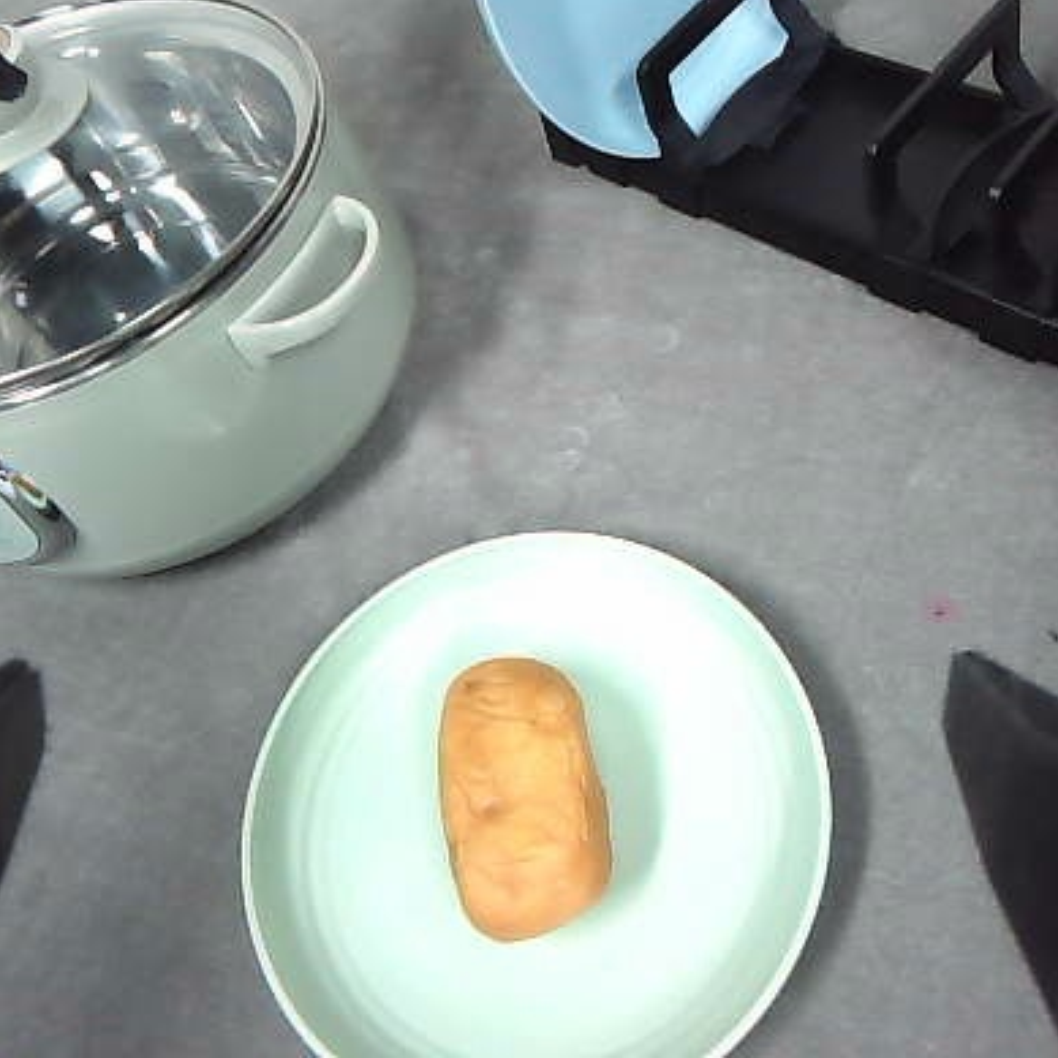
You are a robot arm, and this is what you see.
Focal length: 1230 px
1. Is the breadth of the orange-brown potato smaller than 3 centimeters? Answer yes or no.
No.
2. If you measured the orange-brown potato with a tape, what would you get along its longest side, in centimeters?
8.7 centimeters.
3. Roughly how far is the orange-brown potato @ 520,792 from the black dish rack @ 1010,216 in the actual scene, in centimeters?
28.0 centimeters.
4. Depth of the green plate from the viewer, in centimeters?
42.3 centimeters.
